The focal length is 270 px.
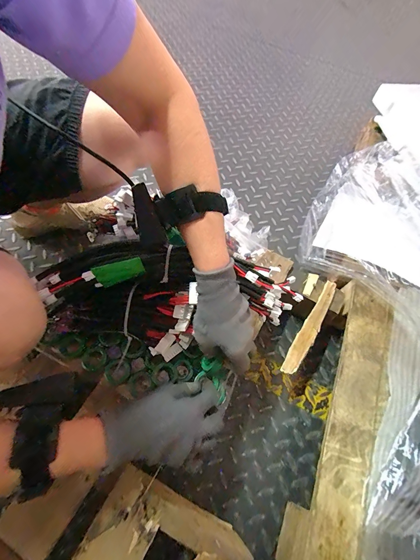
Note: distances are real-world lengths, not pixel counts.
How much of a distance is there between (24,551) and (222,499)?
276 millimetres

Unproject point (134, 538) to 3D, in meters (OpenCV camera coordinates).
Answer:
(-0.092, 0.316, 0.336)

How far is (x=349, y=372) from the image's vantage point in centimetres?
46.3

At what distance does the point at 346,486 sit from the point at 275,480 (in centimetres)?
13.0

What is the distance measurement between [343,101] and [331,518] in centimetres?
127.5

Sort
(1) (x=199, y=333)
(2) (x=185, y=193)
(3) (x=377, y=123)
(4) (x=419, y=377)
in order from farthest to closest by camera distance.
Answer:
(3) (x=377, y=123)
(4) (x=419, y=377)
(1) (x=199, y=333)
(2) (x=185, y=193)

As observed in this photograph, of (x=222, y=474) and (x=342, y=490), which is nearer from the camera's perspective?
(x=342, y=490)

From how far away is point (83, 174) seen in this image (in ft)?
1.33

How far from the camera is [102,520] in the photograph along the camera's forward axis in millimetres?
346

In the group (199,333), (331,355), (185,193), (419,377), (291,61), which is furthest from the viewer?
(291,61)

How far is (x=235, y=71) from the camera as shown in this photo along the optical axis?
1122 millimetres

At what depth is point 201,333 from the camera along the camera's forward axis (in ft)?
1.08

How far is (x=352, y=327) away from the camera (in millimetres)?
503

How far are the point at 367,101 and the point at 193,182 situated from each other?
110.1 centimetres

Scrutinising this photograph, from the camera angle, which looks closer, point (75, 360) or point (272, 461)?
point (75, 360)

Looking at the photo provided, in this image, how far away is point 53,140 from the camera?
0.37m

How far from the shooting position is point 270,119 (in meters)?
0.97

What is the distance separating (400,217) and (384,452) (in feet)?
1.49

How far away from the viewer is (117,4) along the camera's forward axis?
0.20m

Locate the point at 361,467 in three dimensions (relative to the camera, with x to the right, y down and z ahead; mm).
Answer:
(219, 272, 398)

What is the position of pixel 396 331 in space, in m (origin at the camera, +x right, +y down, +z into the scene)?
(0.338, 0.093, 0.498)

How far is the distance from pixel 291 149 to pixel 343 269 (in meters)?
0.55

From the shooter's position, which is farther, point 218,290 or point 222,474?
point 222,474
